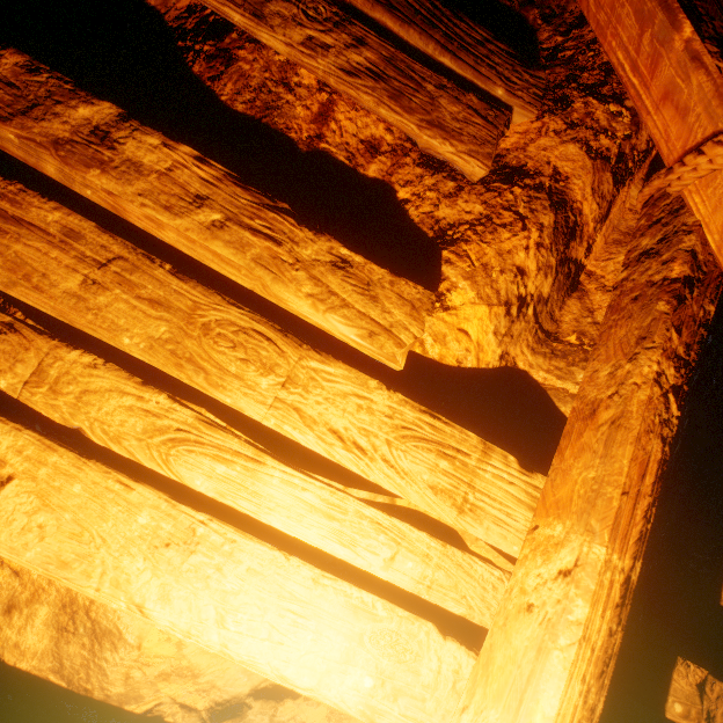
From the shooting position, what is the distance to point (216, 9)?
1130 millimetres

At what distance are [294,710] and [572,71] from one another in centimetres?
249

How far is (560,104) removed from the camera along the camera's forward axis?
1.25 m

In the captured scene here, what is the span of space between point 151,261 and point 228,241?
20 centimetres

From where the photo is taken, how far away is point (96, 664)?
1.14 metres

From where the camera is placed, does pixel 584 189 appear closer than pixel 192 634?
No

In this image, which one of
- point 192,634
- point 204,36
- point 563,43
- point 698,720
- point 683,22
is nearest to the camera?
point 192,634

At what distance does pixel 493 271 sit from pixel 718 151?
0.55 m

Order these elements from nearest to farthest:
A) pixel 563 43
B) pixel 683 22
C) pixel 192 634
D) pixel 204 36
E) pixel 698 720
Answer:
pixel 192 634
pixel 683 22
pixel 698 720
pixel 204 36
pixel 563 43

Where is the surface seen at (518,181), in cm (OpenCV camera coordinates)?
(51, -59, 122)

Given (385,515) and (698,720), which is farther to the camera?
(698,720)

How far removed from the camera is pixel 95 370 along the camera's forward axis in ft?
2.86

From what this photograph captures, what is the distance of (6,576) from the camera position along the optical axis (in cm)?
112

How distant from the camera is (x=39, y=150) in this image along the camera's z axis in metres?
0.92

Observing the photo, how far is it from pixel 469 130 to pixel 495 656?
1448 mm

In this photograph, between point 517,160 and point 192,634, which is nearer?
point 192,634

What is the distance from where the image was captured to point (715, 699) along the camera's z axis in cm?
135

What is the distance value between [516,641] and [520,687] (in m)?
0.08

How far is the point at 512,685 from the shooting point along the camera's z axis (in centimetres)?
73

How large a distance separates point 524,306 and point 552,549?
0.75 meters

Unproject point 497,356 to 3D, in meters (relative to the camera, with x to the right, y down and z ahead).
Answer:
(0.47, -0.02, 1.29)

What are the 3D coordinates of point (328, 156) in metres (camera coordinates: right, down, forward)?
(-0.11, -0.70, 1.27)

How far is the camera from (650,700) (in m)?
1.02
